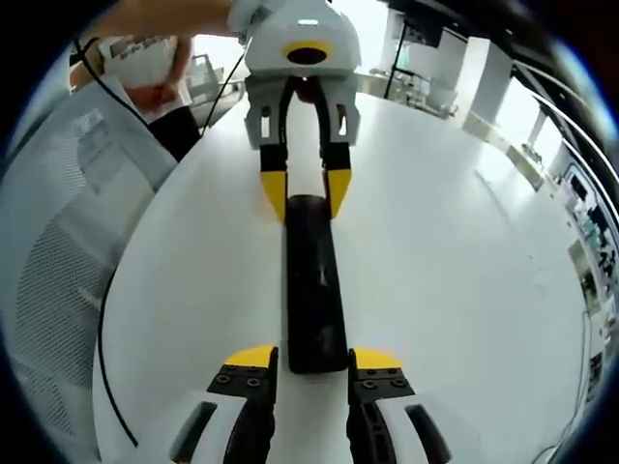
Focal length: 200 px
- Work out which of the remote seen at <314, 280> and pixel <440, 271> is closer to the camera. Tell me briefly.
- Pretty sure it's the remote seen at <314, 280>.
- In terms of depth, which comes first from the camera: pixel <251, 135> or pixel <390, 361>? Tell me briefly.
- Pixel <390, 361> is closer.
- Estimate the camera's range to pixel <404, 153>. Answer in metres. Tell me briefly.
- That's 0.306 metres.
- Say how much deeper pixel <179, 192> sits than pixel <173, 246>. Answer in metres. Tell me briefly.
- Something like 0.042 metres.
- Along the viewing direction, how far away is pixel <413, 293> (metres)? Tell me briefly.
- 0.159 metres or so.
